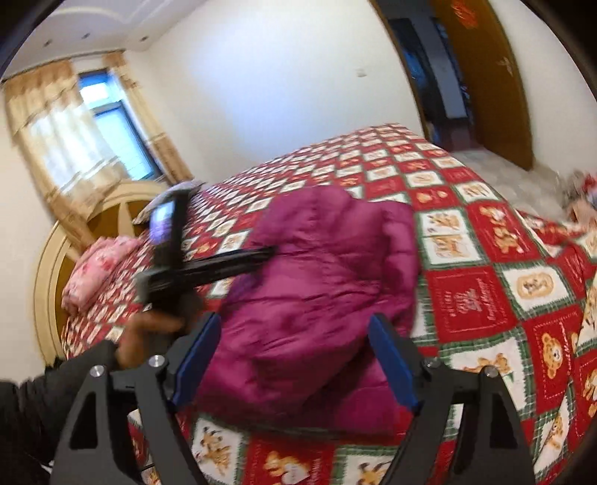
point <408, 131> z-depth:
83.1 centimetres
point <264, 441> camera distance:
16.5 centimetres
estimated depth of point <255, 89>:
178.5 centimetres
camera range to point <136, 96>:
143.6 centimetres
